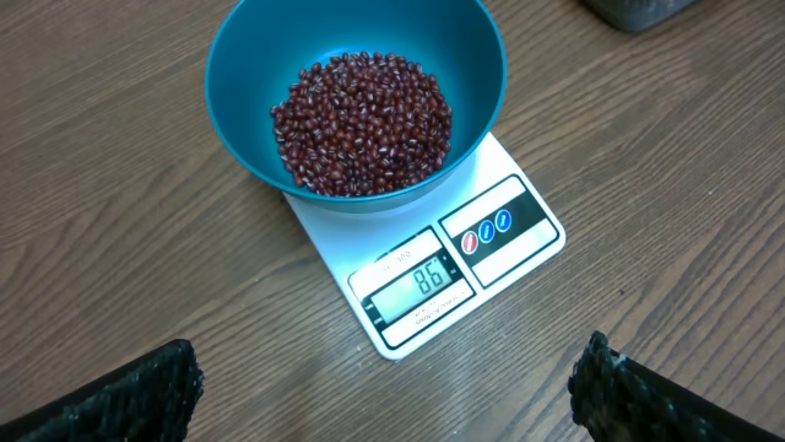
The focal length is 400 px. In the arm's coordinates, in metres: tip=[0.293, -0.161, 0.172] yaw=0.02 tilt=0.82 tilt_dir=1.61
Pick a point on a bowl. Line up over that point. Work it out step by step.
Bowl: pixel (279, 36)
Where the gripper would land: (397, 369)
Gap right in the picture ≈ -0.079 m
Gap up in the picture ≈ 0.208 m
Picture right, in the arm's axes = (cos(yaw), sin(yaw)) = (cos(0.02), sin(0.02)) = (1.000, 0.020)
Picture up, in the arm's axes = (-sin(yaw), cos(yaw)) = (-0.020, 1.000)
Move = gap right × picture right + gap up × picture up = -0.079 × (1.000, 0.020) + 0.208 × (-0.020, 1.000) = (-0.083, 0.206) m
Goal = tip + move = (0.293, -0.161) + (-0.083, 0.206) = (0.210, 0.045) m
Distance to move = √((-0.083)² + 0.206²) = 0.222 m
Already lined up (within 0.02 m)? 0.222 ≥ 0.02, so no
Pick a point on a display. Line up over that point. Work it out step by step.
Display: pixel (426, 280)
Where the gripper would land: (397, 369)
Gap right in the picture ≈ 0.019 m
Gap up in the picture ≈ 0.056 m
Picture right, in the arm's axes = (cos(yaw), sin(yaw)) = (cos(0.02), sin(0.02)) = (1.000, 0.020)
Picture up, in the arm's axes = (-sin(yaw), cos(yaw)) = (-0.020, 1.000)
Move = gap right × picture right + gap up × picture up = 0.019 × (1.000, 0.020) + 0.056 × (-0.020, 1.000) = (0.018, 0.056) m
Goal = tip + move = (0.293, -0.161) + (0.018, 0.056) = (0.311, -0.105) m
Distance to move = √(0.018² + 0.056²) = 0.059 m
Already lined up (within 0.02 m)? 0.059 ≥ 0.02, so no
